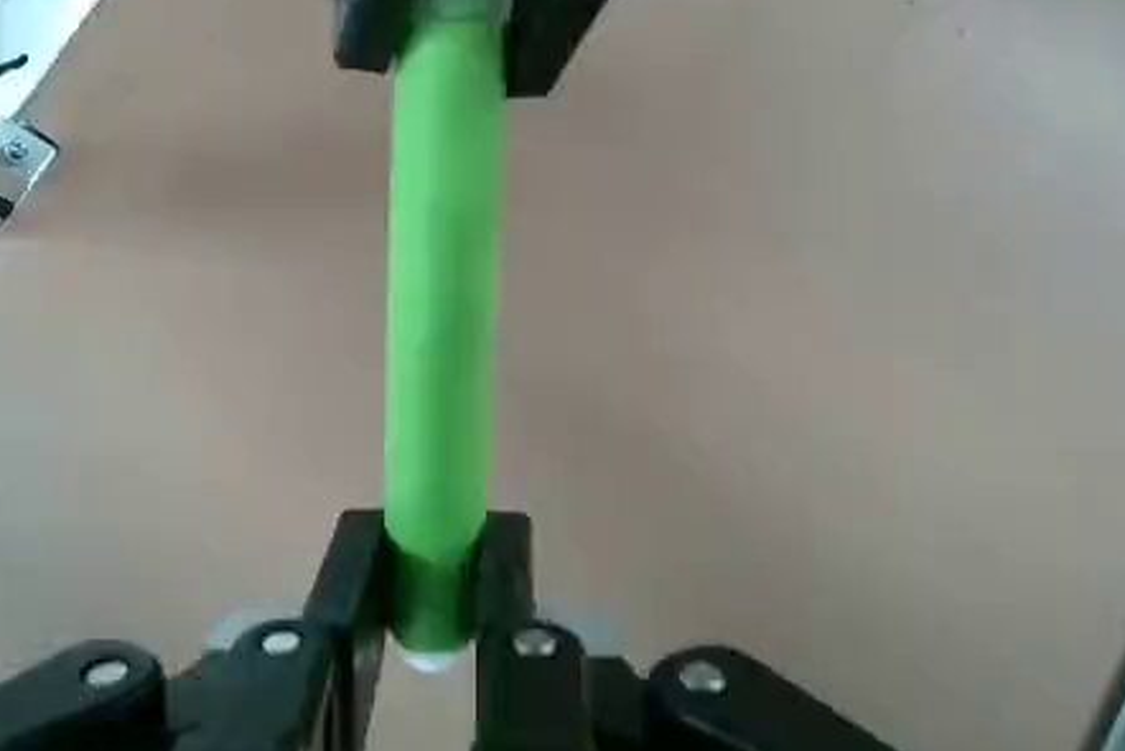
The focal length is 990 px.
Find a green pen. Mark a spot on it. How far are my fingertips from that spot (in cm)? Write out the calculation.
Where the fingertips would meet: at (438, 566), depth: about 15.6 cm
Green pen: at (449, 283), depth: about 12.2 cm
Forward = object depth - fingertip depth = 12.2 - 15.6 = -3.4 cm
Right of the fingertips: about 0.3 cm
Down from the fingertips: about -4.6 cm
Distance = sqrt(forward^2 + right^2 + down^2) = sqrt((-3.4)^2 + 0.3^2 + (-4.6)^2) = 5.7 cm
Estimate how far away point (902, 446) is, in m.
0.450
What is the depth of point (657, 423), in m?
0.465
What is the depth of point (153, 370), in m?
0.501
